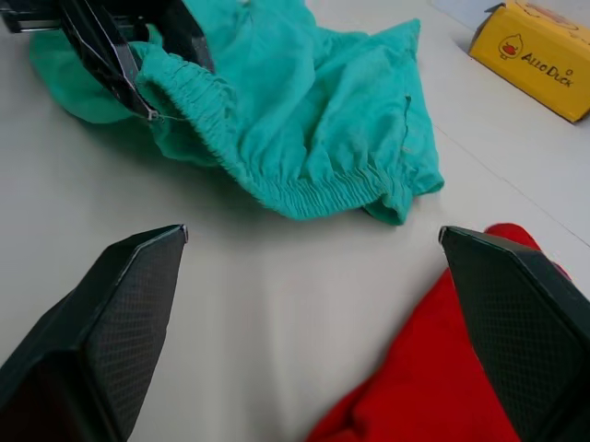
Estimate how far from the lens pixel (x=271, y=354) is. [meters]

I'd estimate 0.165 m.

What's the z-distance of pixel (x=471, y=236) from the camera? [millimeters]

I'd say 87 mm.

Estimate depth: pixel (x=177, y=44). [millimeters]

Pixel (x=177, y=44) sits about 196 mm away.

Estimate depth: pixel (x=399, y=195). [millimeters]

It's 229 mm away.

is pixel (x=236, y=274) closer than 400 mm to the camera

Yep.

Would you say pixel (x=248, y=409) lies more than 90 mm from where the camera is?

Yep.

